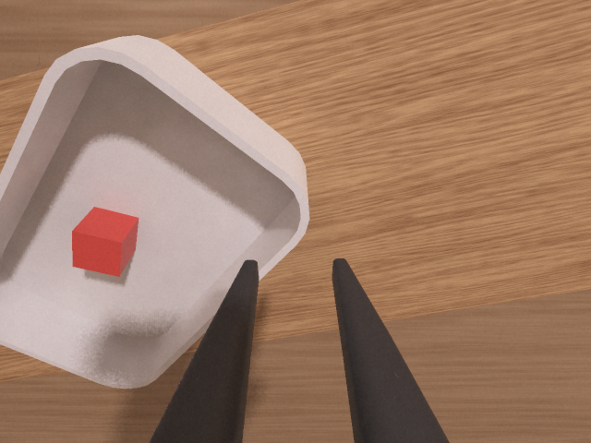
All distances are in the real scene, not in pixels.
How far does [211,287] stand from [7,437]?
11.90 inches

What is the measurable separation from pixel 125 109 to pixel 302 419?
303 millimetres

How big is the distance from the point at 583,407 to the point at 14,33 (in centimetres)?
49.6

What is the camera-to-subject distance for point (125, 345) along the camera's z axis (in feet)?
0.85

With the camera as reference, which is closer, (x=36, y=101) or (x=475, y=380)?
(x=36, y=101)

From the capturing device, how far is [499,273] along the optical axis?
0.24 metres

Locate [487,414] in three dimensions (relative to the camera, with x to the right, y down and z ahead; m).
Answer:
(0.179, 0.180, 0.336)

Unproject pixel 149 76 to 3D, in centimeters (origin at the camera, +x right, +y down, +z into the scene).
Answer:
(-5.4, -5.4, 13.4)

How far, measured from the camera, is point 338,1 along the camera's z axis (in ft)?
0.51

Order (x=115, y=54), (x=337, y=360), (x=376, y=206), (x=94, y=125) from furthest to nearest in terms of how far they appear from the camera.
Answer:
(x=337, y=360) → (x=376, y=206) → (x=94, y=125) → (x=115, y=54)

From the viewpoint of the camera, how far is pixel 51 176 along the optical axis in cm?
19.6

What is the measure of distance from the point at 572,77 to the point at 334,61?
0.12 m

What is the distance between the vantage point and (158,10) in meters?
0.16

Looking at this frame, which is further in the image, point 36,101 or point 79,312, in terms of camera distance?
point 79,312

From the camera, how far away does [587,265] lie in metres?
0.24

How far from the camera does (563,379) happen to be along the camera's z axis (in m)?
0.31

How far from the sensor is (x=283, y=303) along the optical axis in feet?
0.83
